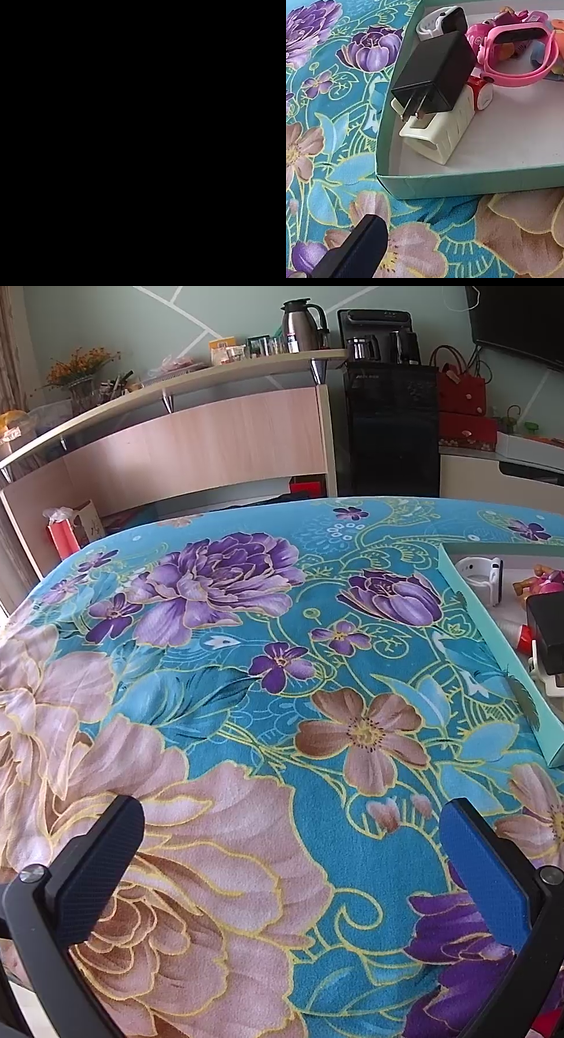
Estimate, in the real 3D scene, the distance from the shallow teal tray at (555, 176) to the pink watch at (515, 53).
13.2 cm
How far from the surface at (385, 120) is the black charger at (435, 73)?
5.5 cm
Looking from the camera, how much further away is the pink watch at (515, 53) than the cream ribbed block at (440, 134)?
6.1 cm
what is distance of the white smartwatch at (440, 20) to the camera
25.6 cm
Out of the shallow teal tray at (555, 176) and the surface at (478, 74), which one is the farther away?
The surface at (478, 74)
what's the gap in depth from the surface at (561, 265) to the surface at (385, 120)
6.6 cm
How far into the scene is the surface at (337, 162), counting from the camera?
22.4 cm
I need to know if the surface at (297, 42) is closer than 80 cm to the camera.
Yes
